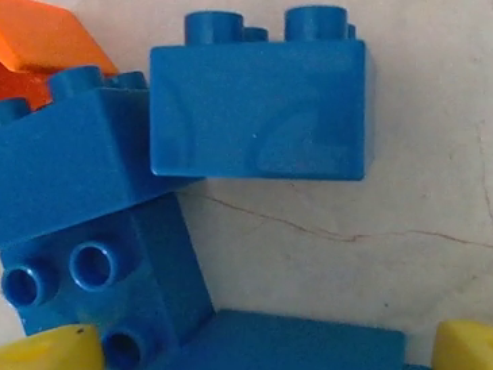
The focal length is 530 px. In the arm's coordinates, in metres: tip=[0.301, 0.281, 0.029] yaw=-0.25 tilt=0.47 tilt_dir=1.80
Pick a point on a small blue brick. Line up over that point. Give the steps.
Small blue brick: pixel (120, 273)
Going straight down, the gripper lands at: (265, 350)
Error right in the picture ≈ -0.024 m
Error up in the picture ≈ 0.013 m
Picture right, in the arm's axes = (cos(yaw), sin(yaw)) = (cos(-0.25), sin(-0.25)) = (0.969, -0.247)
Picture up, in the arm's axes = (-sin(yaw), cos(yaw)) = (0.247, 0.969)
Move = error right * picture right + error up * picture up = -0.024 * (0.969, -0.247) + 0.013 * (0.247, 0.969) = (-0.020, 0.019) m
Target = tip + move = (0.301, 0.281) + (-0.020, 0.019) = (0.281, 0.300) m
Length of the move = sqrt((-0.020)^2 + 0.019^2) = 0.028 m
Already lined up (within 0.02 m)? 0.028 >= 0.02, so no
